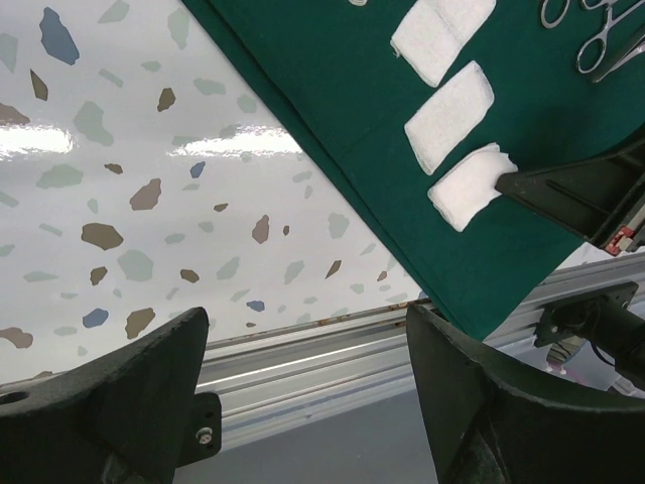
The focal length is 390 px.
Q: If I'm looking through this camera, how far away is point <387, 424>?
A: 45.6 centimetres
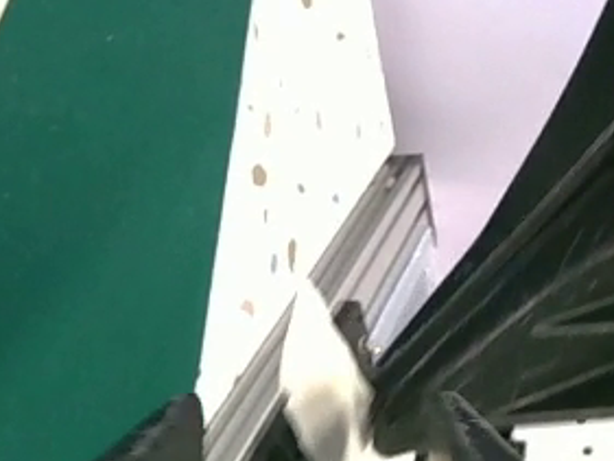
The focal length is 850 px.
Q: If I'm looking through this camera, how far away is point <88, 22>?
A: 37.7 centimetres
